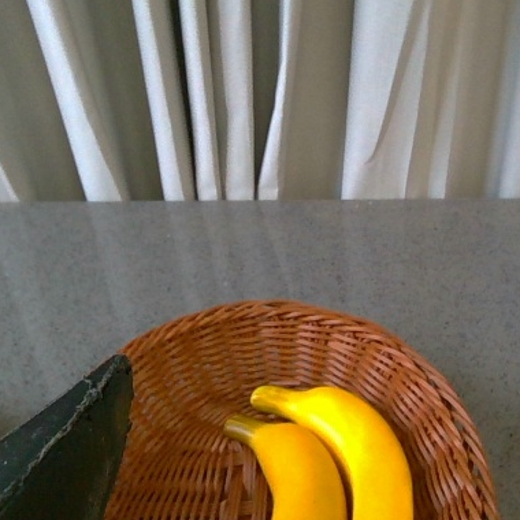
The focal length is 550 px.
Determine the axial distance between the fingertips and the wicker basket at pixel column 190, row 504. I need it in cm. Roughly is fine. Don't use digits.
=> Twelve centimetres
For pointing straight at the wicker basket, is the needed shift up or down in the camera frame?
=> Down
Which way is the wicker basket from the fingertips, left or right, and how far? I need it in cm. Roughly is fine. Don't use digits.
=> Eight centimetres left
